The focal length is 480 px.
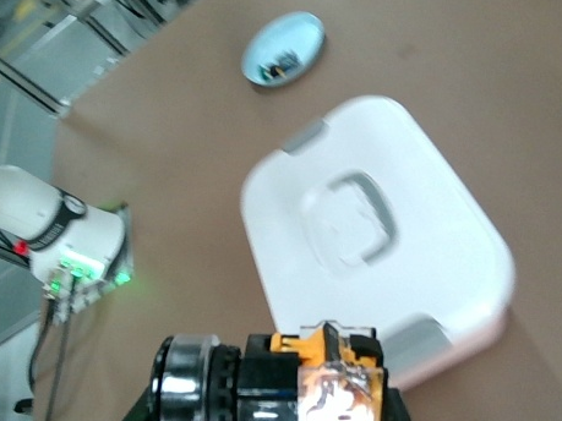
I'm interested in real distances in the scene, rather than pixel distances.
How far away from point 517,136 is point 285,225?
0.34 m

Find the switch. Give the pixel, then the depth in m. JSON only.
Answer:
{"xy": [307, 414], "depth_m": 0.129}

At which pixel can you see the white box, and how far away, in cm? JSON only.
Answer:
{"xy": [372, 253], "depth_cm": 47.6}

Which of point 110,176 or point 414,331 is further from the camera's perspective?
point 110,176

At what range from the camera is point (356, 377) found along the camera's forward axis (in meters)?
0.13

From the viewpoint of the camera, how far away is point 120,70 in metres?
1.40

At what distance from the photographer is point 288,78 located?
0.94 metres

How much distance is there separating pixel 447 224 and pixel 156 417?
37.2 centimetres

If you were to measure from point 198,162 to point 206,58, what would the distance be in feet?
1.08

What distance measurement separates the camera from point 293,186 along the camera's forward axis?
0.58m

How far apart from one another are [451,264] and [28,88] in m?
1.41

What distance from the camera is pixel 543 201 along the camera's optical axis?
0.57m

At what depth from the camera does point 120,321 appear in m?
0.87

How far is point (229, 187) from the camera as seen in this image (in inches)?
35.08

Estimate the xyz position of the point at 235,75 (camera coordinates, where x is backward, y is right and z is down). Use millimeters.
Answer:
(-1066, -98, -296)

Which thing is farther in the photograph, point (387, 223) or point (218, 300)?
point (218, 300)

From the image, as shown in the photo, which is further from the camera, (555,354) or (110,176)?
(110,176)

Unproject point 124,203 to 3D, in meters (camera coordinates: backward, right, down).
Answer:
(-1.053, -0.340, -0.013)

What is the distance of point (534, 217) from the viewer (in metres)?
0.56
